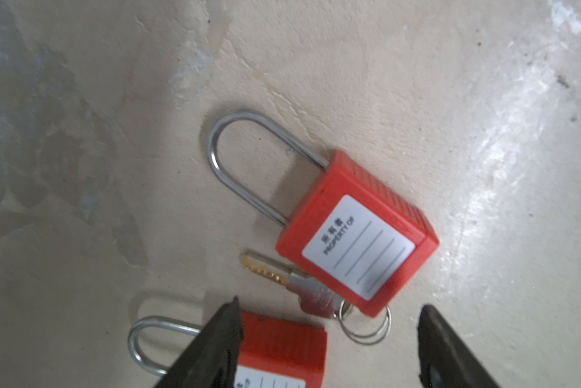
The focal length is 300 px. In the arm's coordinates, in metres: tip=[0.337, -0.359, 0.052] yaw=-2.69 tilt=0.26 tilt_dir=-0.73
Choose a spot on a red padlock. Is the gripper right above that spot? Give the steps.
Red padlock: pixel (356, 225)
Going straight down, the gripper lands at: (331, 288)
Offset right in the image ≈ 0.009 m
Offset up in the image ≈ 0.023 m
Image right, in the arm's axes = (cos(yaw), sin(yaw)) = (cos(-2.69), sin(-2.69)) = (-0.900, -0.436)
Image up, in the arm's axes = (-sin(yaw), cos(yaw)) = (0.436, -0.900)
Move = offset right × image right + offset up × image up = 0.009 × (-0.900, -0.436) + 0.023 × (0.436, -0.900) = (0.002, -0.025) m
New position = tip + move = (0.337, -0.359) + (0.002, -0.025) = (0.339, -0.384) m
Length of the move = √(0.002² + (-0.025)²) = 0.025 m
Lined up (within 0.02 m)? 0.025 ≥ 0.02, so no
